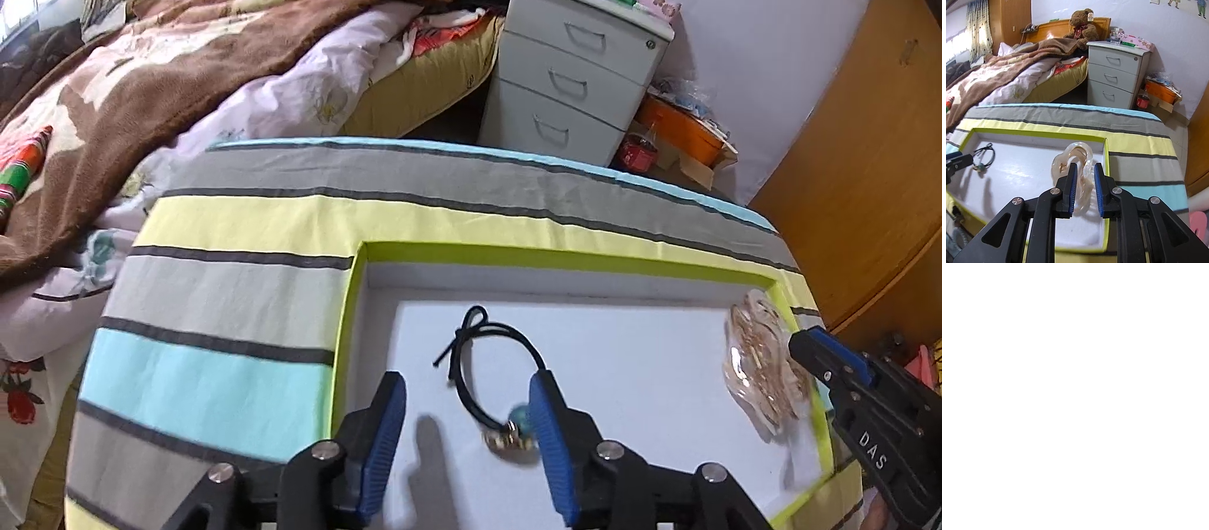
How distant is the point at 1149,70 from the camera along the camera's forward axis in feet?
3.018

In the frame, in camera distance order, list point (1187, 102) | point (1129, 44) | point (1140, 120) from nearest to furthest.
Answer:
point (1140, 120)
point (1129, 44)
point (1187, 102)

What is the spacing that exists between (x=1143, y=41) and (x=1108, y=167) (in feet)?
3.514

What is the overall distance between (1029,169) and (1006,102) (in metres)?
0.448

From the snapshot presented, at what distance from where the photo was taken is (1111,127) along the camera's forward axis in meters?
0.234

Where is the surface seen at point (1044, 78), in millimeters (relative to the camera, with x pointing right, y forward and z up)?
(-205, 689, 319)

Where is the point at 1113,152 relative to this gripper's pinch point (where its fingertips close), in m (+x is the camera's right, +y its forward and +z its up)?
(0.050, 0.069, 0.006)

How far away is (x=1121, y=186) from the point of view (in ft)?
0.511

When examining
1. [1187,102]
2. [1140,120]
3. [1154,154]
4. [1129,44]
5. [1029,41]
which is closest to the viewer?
[1154,154]

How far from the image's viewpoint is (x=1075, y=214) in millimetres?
132

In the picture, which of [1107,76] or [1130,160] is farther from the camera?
[1107,76]

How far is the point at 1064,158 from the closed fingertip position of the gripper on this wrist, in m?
0.028

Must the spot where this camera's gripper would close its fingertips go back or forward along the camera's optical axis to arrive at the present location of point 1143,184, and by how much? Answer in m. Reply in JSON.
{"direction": "forward", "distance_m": 0.026}

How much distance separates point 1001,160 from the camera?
0.184 m

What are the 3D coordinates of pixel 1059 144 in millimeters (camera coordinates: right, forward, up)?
(-29, 195, -21)

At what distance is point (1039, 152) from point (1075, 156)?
0.081 metres

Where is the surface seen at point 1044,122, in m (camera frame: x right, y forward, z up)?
(-0.066, 0.249, 0.019)

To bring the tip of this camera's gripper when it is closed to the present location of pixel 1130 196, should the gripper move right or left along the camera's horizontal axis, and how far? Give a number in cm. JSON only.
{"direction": "right", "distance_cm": 2.6}

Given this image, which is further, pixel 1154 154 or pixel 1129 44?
pixel 1129 44

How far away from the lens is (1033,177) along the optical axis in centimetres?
16.7

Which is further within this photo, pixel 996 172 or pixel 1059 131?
pixel 1059 131

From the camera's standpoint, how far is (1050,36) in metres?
1.304

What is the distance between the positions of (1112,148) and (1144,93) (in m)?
0.876

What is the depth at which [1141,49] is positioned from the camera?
0.708 m

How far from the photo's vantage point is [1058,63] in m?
0.786

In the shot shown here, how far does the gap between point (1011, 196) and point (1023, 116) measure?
0.580 feet

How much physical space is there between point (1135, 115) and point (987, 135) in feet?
1.062
